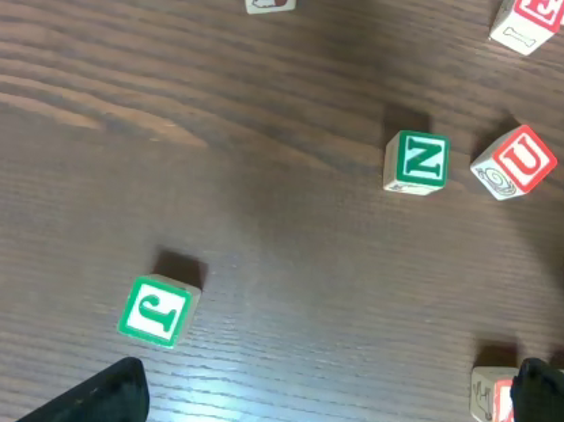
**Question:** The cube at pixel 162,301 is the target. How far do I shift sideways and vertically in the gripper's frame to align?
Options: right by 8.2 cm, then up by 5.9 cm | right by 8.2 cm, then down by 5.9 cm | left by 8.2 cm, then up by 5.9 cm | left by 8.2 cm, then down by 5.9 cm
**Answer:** left by 8.2 cm, then down by 5.9 cm

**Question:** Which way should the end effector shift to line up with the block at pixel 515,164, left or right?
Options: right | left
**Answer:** right

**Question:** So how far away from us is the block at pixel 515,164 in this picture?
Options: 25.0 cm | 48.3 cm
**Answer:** 25.0 cm

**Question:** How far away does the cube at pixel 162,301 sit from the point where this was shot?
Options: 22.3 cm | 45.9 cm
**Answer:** 22.3 cm

